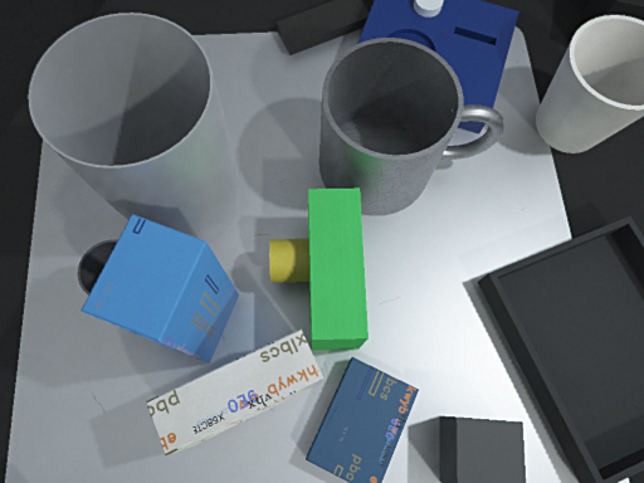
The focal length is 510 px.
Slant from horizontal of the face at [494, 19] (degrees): 0°
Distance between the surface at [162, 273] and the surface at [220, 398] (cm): 7.7 cm
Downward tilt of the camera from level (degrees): 72°
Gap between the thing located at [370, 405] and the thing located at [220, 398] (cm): 1.1 cm
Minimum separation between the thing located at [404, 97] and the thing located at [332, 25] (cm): 7.3 cm
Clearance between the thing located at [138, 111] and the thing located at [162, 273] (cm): 1.4 cm
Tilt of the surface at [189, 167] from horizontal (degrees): 90°
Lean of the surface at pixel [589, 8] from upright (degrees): 0°
